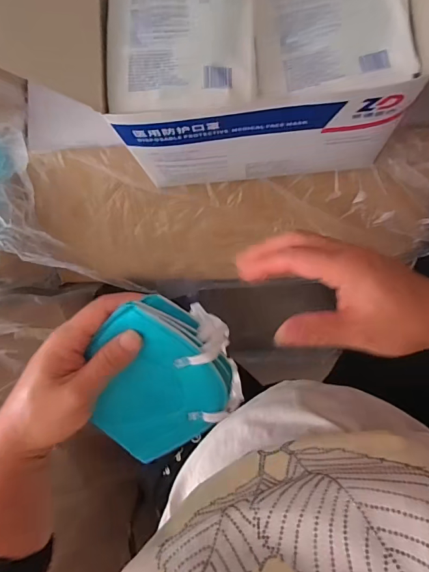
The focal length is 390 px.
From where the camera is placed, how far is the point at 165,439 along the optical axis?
1.019 feet

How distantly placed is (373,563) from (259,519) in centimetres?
6.4

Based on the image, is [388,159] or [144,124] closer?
[144,124]

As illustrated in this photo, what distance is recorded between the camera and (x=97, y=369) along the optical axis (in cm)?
25.8

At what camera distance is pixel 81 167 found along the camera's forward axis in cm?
50.4

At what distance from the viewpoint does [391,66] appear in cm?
32.6

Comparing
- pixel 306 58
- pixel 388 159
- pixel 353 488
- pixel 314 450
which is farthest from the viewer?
pixel 388 159

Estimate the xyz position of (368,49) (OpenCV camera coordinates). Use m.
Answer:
(0.133, -0.204, 0.331)

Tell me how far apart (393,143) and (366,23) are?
156mm

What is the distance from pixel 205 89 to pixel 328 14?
0.446ft

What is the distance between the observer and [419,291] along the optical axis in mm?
244

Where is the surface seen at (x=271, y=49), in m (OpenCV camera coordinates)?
(0.051, -0.209, 0.340)

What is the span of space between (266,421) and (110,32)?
1.265 feet

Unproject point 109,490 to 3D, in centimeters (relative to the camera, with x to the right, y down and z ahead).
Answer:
(-15.0, 28.9, 56.6)

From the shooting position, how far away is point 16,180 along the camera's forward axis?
473 millimetres

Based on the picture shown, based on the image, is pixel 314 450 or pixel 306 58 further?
pixel 306 58

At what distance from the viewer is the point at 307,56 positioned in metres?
0.340

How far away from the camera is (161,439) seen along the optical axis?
0.310 m

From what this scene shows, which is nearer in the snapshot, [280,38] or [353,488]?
[353,488]

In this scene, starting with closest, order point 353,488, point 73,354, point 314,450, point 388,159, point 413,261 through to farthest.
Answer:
point 353,488, point 73,354, point 314,450, point 388,159, point 413,261

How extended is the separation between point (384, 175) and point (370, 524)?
387 mm

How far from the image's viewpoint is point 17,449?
0.854 feet

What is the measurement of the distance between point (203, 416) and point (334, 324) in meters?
0.126
